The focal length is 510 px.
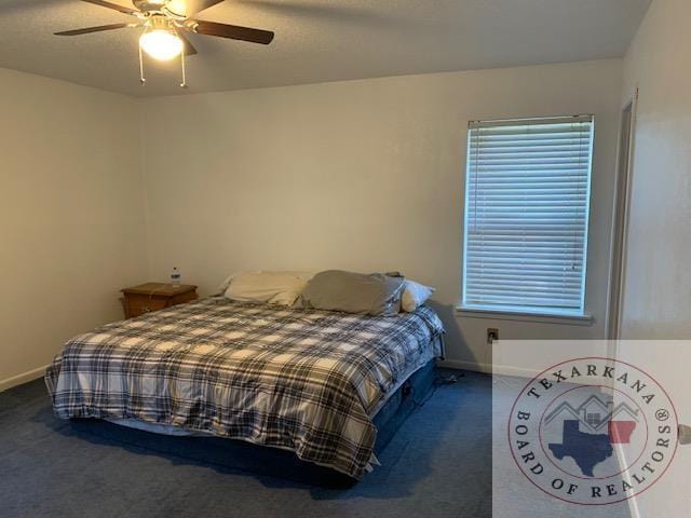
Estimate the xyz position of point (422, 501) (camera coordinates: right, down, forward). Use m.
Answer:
(0.35, 1.09, 2.30)

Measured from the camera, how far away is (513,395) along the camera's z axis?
11.5 feet

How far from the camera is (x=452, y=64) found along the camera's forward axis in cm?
353

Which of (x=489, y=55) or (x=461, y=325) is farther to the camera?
(x=461, y=325)

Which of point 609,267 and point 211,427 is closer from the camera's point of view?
point 211,427

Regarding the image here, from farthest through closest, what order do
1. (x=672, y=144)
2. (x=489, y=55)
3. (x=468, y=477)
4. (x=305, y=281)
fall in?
(x=305, y=281), (x=489, y=55), (x=468, y=477), (x=672, y=144)

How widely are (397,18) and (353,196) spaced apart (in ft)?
5.55

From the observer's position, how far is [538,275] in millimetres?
3715

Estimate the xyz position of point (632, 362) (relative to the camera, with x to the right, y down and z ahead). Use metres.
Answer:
(1.43, 0.51, 2.54)

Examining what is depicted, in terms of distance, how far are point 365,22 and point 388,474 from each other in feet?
7.60

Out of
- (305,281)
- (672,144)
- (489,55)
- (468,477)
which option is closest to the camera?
(672,144)

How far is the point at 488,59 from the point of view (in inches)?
134

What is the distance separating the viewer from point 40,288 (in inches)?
153

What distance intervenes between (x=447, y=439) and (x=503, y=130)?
2.19m

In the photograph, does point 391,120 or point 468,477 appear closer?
point 468,477

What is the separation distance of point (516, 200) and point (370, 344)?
1688 mm

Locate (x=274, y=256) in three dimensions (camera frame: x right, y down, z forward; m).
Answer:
(-0.62, -0.02, 4.47)

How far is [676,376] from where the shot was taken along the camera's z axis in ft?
5.53

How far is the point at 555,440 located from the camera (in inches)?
113

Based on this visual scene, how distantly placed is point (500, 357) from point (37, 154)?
382 centimetres

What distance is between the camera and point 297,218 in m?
4.35

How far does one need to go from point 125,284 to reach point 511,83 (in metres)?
3.66

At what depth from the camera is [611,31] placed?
9.26 ft
